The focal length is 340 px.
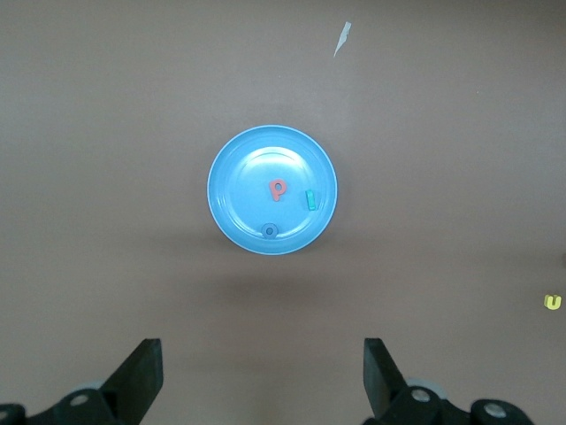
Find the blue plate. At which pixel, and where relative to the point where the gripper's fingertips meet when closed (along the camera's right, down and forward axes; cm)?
[239,178], offset (-6.3, -12.2, 37.3)

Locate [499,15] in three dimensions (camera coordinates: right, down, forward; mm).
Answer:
(326, -306, 519)

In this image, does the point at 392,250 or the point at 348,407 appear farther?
the point at 348,407

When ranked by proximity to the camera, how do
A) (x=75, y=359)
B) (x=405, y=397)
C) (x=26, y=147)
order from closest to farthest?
(x=405, y=397) < (x=26, y=147) < (x=75, y=359)

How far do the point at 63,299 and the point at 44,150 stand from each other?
24.4 centimetres

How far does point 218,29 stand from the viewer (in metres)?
0.511

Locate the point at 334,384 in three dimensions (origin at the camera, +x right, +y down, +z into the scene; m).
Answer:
(0.086, 0.294, 0.596)

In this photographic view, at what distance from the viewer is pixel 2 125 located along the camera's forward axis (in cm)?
52.3

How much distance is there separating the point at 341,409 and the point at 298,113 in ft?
1.680

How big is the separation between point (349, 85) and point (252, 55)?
0.155m

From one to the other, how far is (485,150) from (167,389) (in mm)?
664

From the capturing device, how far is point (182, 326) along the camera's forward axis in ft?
1.884

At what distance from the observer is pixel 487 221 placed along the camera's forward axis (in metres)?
0.563

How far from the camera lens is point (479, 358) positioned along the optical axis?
1.957ft

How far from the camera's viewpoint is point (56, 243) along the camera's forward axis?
0.550 m

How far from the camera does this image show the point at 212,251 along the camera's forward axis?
558mm

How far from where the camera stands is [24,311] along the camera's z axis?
0.564 m

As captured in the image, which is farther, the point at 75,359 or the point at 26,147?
the point at 75,359
